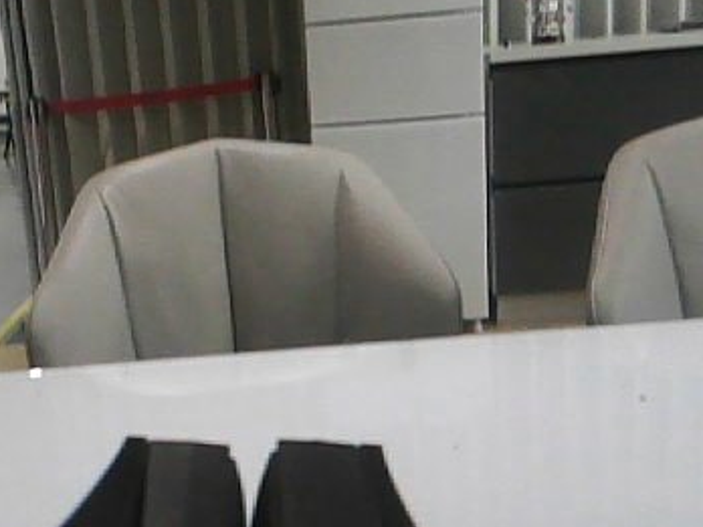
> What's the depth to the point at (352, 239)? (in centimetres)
117.0 centimetres or so.
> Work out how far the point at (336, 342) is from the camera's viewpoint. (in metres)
The depth is 1.176 metres.
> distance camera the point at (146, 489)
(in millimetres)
Around 101 millimetres.
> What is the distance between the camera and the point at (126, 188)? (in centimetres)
Estimated at 116.7 centimetres.
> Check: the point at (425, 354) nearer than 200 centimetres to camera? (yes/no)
yes
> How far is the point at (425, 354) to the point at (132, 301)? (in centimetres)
Close to 41.2 centimetres.
